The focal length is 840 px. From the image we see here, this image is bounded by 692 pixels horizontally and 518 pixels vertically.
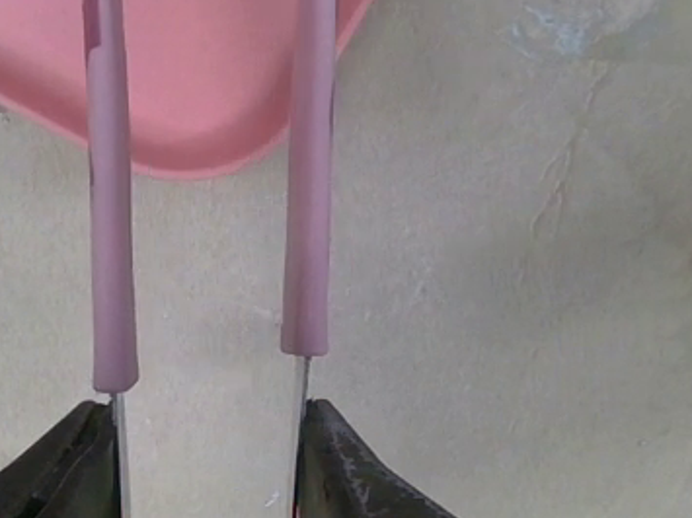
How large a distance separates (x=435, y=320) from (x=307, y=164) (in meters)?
0.12

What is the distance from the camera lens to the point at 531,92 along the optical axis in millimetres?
226

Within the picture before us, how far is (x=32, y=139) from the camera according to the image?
201 millimetres

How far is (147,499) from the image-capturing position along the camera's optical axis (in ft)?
0.79

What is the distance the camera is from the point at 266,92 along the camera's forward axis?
0.681 feet

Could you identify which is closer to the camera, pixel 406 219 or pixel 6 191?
pixel 6 191

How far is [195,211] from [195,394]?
53mm

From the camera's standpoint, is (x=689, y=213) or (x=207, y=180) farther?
(x=689, y=213)

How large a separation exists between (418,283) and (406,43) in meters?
0.07

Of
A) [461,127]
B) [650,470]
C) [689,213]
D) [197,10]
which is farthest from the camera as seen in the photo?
[650,470]

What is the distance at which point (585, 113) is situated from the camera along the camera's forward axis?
0.23m

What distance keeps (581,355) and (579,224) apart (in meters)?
0.04

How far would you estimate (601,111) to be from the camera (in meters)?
0.23

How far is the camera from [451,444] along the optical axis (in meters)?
0.26

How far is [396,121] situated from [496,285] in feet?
0.18

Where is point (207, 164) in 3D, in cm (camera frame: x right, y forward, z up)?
(-3.4, 20.2, 2.3)

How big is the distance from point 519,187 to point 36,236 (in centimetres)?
12.9

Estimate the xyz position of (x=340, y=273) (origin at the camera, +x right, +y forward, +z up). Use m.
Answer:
(-0.002, 0.230, -0.004)

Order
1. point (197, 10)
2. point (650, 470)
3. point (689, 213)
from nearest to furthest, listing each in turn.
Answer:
1. point (197, 10)
2. point (689, 213)
3. point (650, 470)

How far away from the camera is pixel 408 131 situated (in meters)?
0.22

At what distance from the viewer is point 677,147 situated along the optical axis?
240mm

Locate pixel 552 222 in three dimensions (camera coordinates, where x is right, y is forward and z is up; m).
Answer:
(0.056, 0.240, 0.010)

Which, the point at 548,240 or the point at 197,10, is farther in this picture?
the point at 548,240
